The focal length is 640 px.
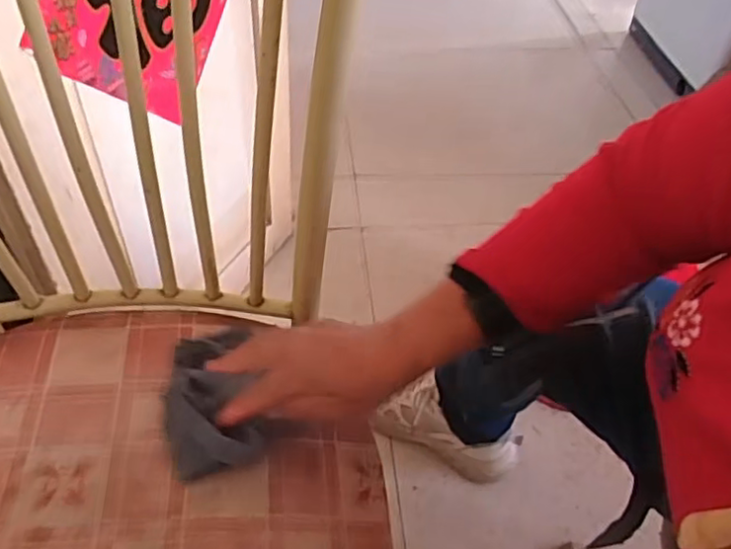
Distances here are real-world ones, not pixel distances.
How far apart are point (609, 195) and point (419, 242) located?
0.872m

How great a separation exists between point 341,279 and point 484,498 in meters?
0.452

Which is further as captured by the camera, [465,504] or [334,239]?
[334,239]

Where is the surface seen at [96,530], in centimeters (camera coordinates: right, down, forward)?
(-17.6, 16.8, 42.0)

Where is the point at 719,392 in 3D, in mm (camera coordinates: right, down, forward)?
(168, 56, 305)

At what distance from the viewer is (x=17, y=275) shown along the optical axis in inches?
20.97

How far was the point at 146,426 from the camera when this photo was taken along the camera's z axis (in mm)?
476

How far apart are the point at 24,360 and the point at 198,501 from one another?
19.7 cm

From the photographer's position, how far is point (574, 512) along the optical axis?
2.969 ft

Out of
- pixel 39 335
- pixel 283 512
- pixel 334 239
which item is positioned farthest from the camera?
pixel 334 239

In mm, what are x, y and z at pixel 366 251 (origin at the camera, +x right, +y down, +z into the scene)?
(3, -45, 1245)

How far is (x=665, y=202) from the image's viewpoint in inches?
14.89

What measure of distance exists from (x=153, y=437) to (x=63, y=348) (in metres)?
0.120

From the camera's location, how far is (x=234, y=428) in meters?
0.469

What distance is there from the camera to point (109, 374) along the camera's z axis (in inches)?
19.98

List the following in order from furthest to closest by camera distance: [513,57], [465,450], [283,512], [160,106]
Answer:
[513,57] → [465,450] → [160,106] → [283,512]

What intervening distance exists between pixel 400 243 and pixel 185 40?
86.8 centimetres

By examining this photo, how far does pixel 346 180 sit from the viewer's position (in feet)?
4.505

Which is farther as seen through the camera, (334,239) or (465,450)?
(334,239)

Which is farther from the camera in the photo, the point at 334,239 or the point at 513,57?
the point at 513,57

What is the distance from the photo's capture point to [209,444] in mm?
445

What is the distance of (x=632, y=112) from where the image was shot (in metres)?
1.825

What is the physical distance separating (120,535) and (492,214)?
40.79 inches
